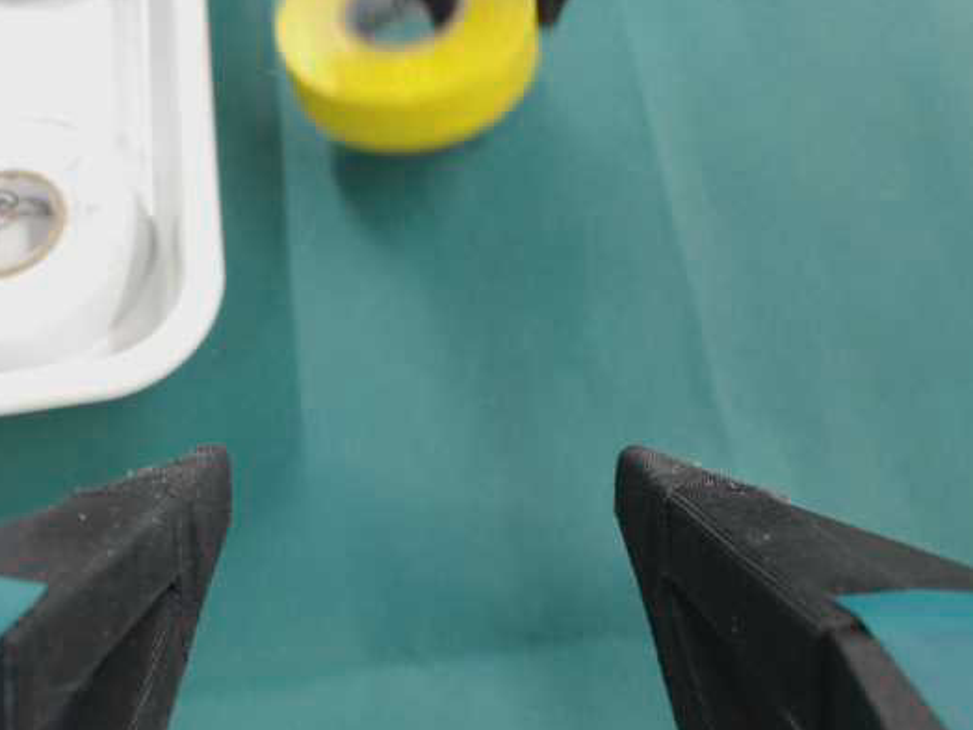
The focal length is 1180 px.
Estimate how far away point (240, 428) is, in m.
0.303
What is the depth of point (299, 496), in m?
0.293
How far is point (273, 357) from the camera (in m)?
0.311
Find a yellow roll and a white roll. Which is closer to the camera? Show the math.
Yellow roll: at (407, 56), depth ≈ 28.9 cm
White roll: at (6, 225), depth ≈ 33.1 cm
Comparison: 28.9 < 33.1
Closer: yellow roll
